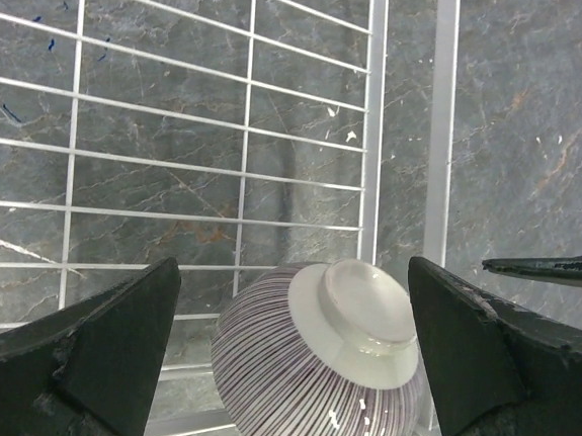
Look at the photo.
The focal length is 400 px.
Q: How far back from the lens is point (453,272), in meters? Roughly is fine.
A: 0.38 meters or so.
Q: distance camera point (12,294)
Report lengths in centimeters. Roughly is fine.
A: Point (12,294) sits about 21 centimeters away.
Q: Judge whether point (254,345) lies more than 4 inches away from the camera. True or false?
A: true
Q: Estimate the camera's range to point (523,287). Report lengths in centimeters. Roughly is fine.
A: Roughly 43 centimeters.
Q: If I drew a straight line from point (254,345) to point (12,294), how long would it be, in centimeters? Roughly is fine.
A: roughly 14 centimeters
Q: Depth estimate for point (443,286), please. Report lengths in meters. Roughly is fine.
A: Point (443,286) sits about 0.11 meters away.
